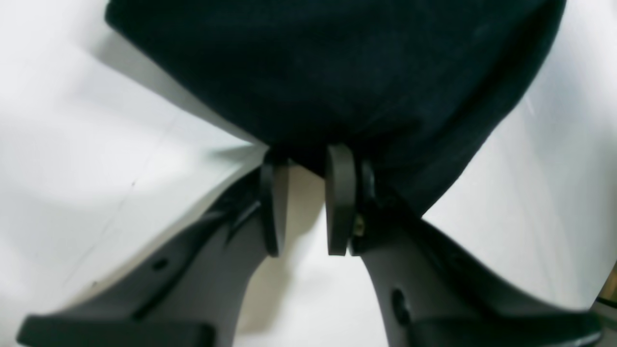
What's the z-distance of the spot at pixel (x=258, y=219) from the camera?
1. 16.8 centimeters 2. 8.6 centimeters
-> 2.
Tell me how far into the scene the cloth at (x=337, y=72) sits, measured from the camera.
1. 17.3 centimeters 2. 10.8 centimeters
-> 2.
Say the depth of the spot at pixel (x=296, y=195).
1. 17.2 centimeters 2. 25.9 centimeters 3. 11.4 centimeters
-> 3.
The spot at pixel (x=178, y=109) — depth?
1. 10.2 centimeters 2. 1.0 centimeters 3. 4.7 centimeters 4. 2.2 centimeters
-> 1.
Depth estimate for the spot at pixel (x=18, y=49), please.
1. 13.0 centimeters 2. 27.3 centimeters 3. 18.8 centimeters 4. 9.0 centimeters
-> 4.
From where this photo was taken, how far away is the spot at pixel (x=224, y=116)?
1. 10.3 centimeters 2. 17.7 centimeters 3. 30.4 centimeters 4. 52.0 centimeters
-> 1.
